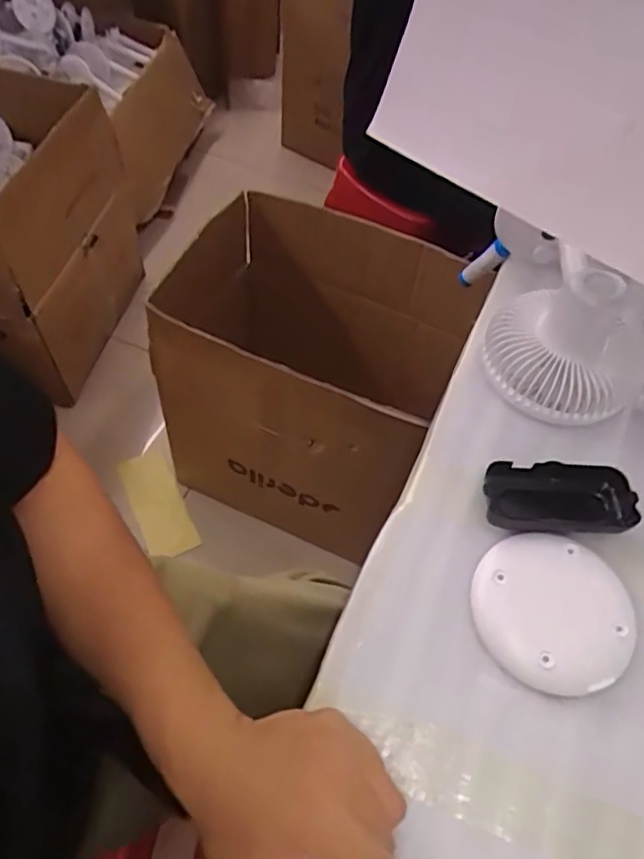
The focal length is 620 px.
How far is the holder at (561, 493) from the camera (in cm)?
47.2
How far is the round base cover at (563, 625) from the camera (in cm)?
43.0
